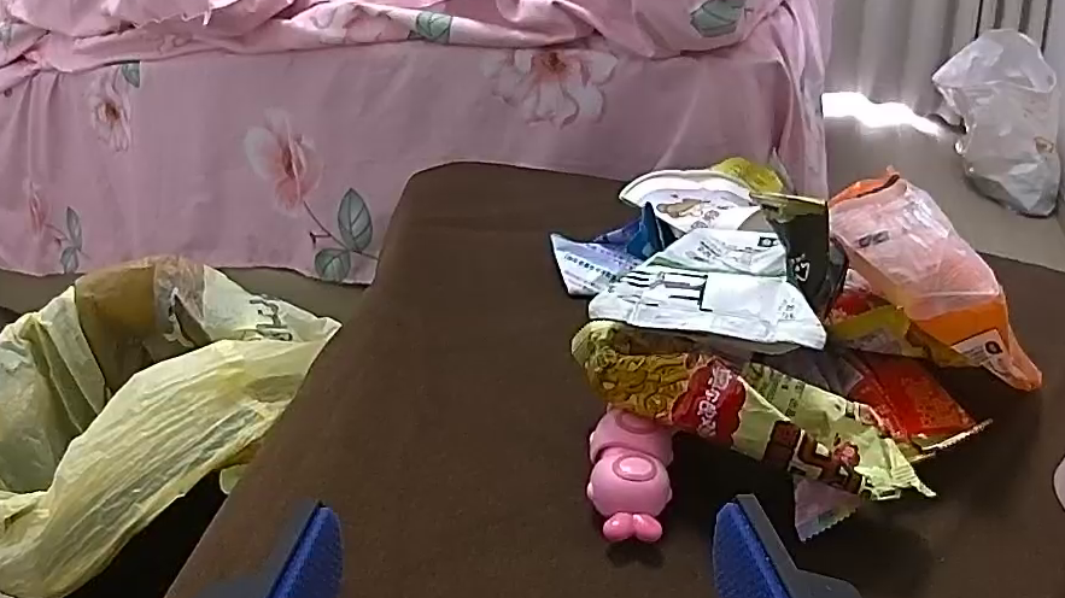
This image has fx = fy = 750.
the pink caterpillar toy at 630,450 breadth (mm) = 29
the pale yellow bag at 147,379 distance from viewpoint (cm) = 31.5
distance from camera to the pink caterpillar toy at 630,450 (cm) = 28.8
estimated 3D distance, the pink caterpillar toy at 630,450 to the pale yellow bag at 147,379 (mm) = 220
